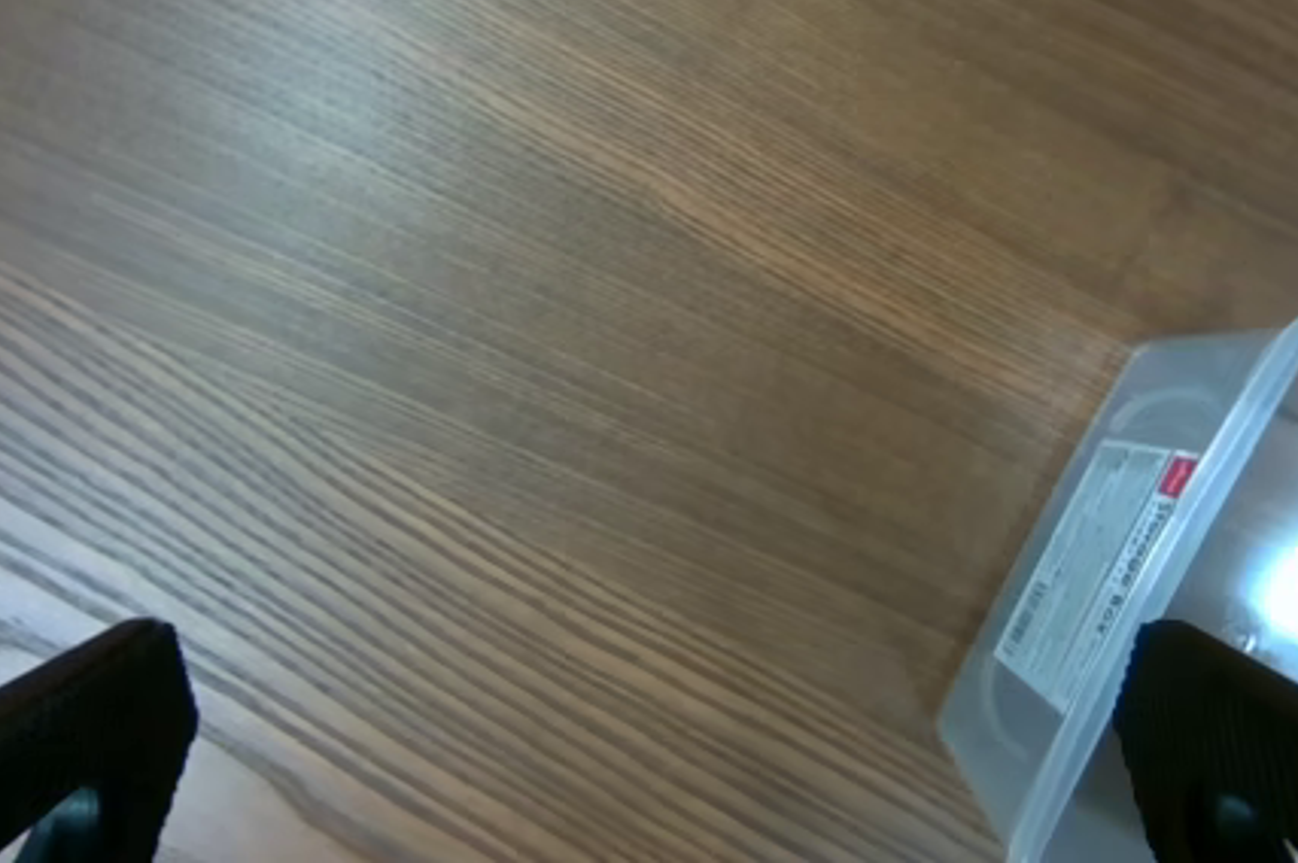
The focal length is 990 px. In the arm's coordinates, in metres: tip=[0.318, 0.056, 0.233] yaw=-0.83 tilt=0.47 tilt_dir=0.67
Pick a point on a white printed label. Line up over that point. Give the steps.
White printed label: at (1104, 539)
Going straight down, the gripper lands at: (632, 428)
Gap right in the picture: about 0.144 m
Gap up in the picture: about -0.028 m
Picture right, in the arm's axes = (cos(yaw), sin(yaw)) = (cos(-0.83), sin(-0.83)) = (0.675, -0.738)
Picture up, in the arm's axes = (-sin(yaw), cos(yaw)) = (0.738, 0.675)
Move = gap right * picture right + gap up * picture up = 0.144 * (0.675, -0.738) + (-0.028) * (0.738, 0.675) = (0.077, -0.125) m
New position = tip + move = (0.318, 0.056) + (0.077, -0.125) = (0.395, -0.069) m
Distance to move = sqrt(0.077^2 + (-0.125)^2) = 0.147 m
Already lined up (within 0.02 m)? 0.147 >= 0.02, so no
